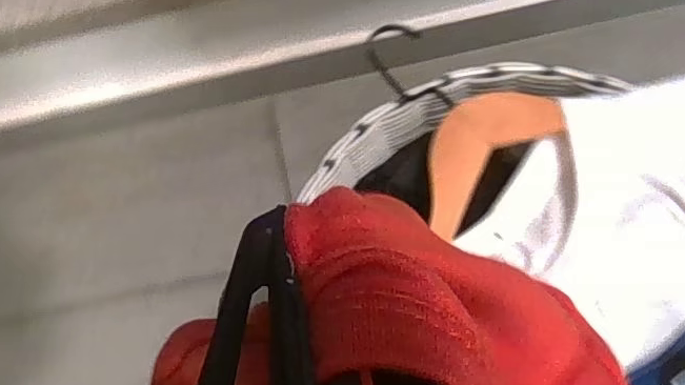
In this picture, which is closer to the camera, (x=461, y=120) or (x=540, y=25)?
(x=461, y=120)

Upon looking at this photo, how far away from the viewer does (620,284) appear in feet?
1.63

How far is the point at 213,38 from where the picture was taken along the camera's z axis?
2.607 feet

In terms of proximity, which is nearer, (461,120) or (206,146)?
(461,120)

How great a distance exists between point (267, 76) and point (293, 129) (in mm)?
80

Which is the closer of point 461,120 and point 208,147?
point 461,120

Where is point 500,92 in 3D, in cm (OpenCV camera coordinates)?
(11.6, -7.5, 55.4)

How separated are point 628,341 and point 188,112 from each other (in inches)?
25.48

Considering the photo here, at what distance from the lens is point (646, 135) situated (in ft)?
1.70

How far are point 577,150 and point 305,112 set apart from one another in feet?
1.56

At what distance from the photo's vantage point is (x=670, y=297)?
0.49 m

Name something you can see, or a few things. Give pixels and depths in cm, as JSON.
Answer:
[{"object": "laundry basket", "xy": [367, 148], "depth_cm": 59.7}]

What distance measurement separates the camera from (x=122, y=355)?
869mm

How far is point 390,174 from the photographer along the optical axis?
61.3 centimetres

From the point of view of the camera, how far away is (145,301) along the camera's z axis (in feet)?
2.92

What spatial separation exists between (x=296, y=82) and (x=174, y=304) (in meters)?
0.34

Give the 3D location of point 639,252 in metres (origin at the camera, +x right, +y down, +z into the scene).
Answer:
(0.199, 0.043, 0.498)

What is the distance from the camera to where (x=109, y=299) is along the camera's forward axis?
2.941 ft
